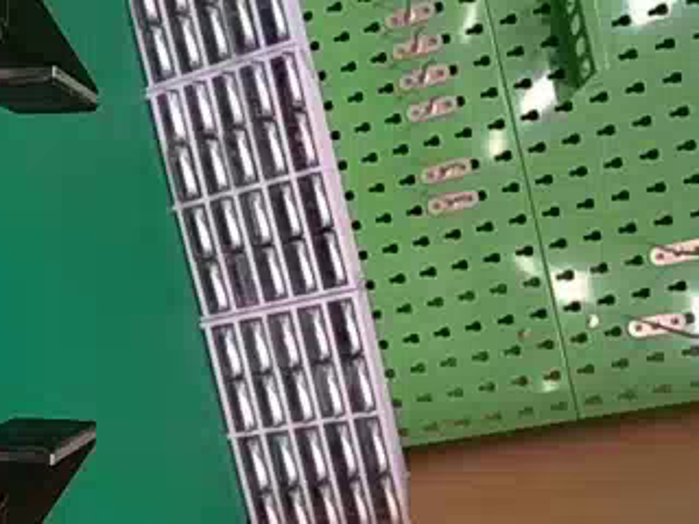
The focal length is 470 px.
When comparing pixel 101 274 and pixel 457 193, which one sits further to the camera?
pixel 457 193

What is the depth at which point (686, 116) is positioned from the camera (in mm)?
708

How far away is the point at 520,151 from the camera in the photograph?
736 millimetres

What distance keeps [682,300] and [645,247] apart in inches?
3.68

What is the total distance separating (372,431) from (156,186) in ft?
1.418

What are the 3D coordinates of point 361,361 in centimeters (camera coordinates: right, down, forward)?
(1.4, 13.0, 62.0)

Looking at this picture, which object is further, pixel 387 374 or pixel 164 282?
pixel 387 374

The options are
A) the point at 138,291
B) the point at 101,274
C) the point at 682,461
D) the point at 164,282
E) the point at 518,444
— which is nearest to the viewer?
the point at 101,274

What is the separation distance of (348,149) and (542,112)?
297 millimetres

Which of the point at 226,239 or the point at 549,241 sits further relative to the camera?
the point at 549,241

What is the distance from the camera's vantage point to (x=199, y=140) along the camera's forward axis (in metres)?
0.627

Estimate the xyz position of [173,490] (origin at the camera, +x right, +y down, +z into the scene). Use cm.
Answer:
(-19.6, 25.5, 50.8)

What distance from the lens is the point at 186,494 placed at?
526mm

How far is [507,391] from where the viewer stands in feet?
2.482

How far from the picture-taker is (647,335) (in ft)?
2.395

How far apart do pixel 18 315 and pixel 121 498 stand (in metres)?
0.201

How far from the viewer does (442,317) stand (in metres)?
0.761

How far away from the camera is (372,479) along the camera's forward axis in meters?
0.631

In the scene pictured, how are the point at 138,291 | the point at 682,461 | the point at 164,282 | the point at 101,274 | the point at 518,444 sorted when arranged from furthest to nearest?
the point at 518,444, the point at 682,461, the point at 164,282, the point at 138,291, the point at 101,274

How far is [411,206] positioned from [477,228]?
10.6 cm

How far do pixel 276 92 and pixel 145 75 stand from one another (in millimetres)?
190

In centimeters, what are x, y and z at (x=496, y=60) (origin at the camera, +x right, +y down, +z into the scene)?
(22.2, -30.7, 73.2)

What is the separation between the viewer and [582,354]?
2.433 feet
